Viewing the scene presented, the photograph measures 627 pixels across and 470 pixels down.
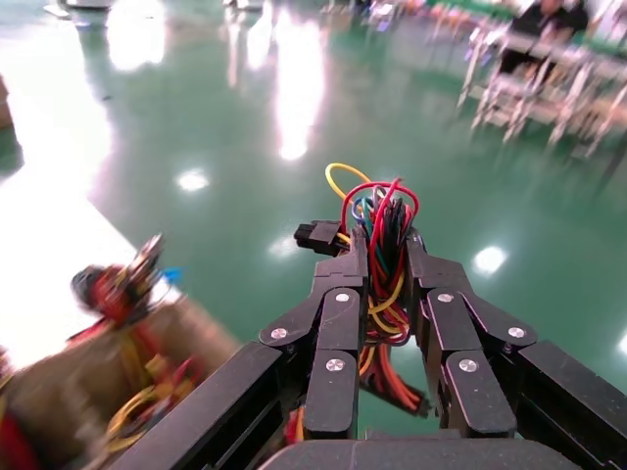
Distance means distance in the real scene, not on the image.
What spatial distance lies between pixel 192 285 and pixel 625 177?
9.277ft

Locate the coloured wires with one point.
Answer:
(382, 256)

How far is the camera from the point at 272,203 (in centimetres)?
217.9

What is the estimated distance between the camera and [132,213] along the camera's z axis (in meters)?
2.013

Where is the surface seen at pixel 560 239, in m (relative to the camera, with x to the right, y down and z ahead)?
(1.250, 0.022, 2.041)

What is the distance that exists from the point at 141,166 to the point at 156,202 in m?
0.356

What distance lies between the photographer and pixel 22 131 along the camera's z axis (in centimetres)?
252.5

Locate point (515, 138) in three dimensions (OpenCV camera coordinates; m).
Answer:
(1.518, -0.725, 3.070)

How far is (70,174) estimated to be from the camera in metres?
2.226

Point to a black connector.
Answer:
[317, 237]

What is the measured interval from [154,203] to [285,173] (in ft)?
2.312

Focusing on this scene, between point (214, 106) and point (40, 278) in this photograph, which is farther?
point (214, 106)

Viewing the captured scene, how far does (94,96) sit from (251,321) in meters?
2.310

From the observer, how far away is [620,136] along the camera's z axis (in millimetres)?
3288

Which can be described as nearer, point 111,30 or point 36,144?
point 36,144

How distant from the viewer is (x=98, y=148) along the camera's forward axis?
2.472m

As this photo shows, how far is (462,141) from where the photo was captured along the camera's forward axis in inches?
115.89

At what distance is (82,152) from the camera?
7.924 feet

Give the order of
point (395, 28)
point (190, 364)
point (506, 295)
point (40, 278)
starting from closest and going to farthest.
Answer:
point (190, 364)
point (40, 278)
point (506, 295)
point (395, 28)
